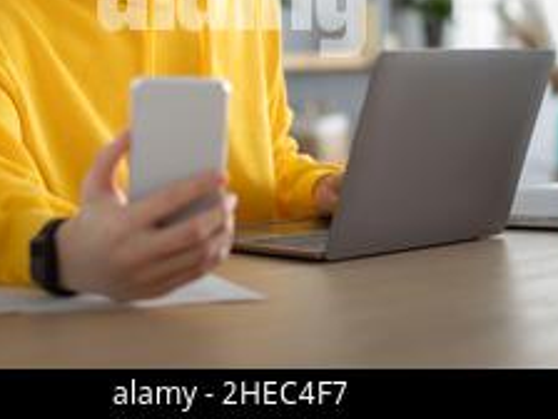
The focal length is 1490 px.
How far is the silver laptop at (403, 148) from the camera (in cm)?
152.1
